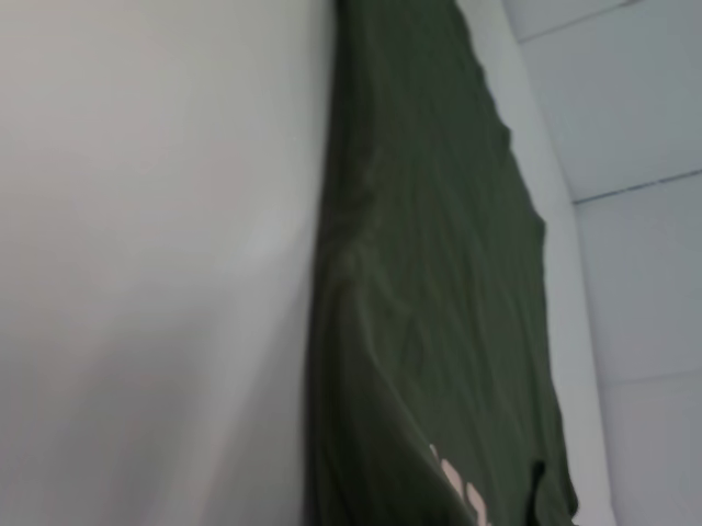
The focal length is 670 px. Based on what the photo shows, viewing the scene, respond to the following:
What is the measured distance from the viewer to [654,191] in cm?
119.8

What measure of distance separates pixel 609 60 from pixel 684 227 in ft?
1.050

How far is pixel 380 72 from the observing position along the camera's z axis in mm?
406

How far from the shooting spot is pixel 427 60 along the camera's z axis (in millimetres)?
513

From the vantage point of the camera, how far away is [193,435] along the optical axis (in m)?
0.192

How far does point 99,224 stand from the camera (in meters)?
0.177

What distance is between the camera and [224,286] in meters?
0.220

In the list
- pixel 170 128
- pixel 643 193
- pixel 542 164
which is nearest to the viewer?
pixel 170 128

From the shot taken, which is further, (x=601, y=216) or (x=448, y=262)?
(x=601, y=216)

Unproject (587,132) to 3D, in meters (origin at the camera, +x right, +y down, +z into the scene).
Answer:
(0.407, -0.227, 1.126)

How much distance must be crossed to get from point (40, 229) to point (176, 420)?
2.51 inches

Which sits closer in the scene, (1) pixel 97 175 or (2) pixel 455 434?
(1) pixel 97 175

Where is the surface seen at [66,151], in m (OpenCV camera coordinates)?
(-0.070, -0.029, 0.171)

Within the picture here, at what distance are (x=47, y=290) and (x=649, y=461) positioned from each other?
972 millimetres

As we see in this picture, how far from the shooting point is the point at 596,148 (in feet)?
3.782

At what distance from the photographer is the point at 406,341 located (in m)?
0.349

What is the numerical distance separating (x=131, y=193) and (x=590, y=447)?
802 mm

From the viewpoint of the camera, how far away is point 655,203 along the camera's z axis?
1.185m

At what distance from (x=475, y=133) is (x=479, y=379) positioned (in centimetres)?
25.4

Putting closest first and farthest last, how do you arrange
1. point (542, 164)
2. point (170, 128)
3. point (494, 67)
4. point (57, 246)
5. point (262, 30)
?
point (57, 246) < point (170, 128) < point (262, 30) < point (494, 67) < point (542, 164)

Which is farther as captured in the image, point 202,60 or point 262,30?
point 262,30

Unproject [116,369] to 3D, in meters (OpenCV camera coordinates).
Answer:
(-0.058, 0.026, 0.171)

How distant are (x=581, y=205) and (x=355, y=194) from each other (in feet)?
3.460
